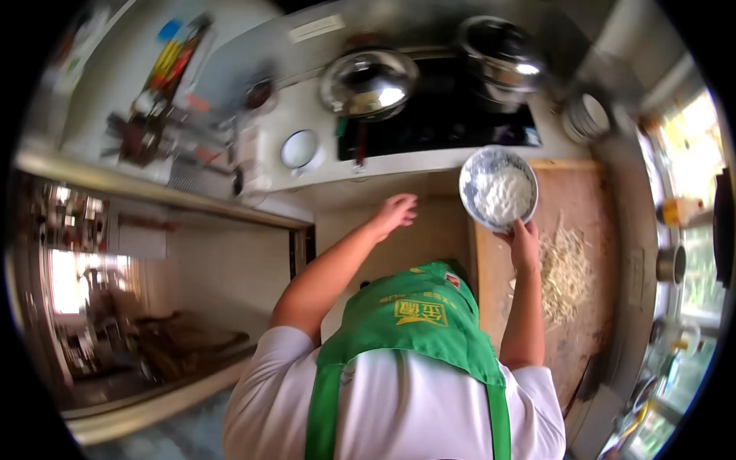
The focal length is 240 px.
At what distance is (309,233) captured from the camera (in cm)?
164.9

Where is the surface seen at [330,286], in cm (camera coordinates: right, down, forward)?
(-6.7, 9.9, 40.7)

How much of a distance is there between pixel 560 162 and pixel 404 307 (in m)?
0.76

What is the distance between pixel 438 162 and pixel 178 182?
1.11 m

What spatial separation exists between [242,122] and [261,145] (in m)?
0.19

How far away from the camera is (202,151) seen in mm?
559

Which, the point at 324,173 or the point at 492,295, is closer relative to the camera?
the point at 492,295

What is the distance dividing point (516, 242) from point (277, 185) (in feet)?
2.58

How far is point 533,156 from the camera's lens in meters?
0.64

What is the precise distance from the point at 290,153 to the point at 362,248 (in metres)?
0.53

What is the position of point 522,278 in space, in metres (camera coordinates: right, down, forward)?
(0.312, 0.099, 0.399)

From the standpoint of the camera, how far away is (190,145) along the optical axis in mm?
519

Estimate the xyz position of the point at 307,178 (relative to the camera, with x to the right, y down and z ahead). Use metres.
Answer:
(-0.211, -0.180, 0.804)

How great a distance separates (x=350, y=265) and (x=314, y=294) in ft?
0.31

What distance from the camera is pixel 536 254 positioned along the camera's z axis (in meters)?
0.39

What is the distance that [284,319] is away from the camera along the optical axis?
0.36 metres

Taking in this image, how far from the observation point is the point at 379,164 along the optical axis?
713 mm

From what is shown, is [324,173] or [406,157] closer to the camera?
[406,157]

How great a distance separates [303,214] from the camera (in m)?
1.75

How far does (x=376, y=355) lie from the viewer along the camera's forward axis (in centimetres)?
24.8
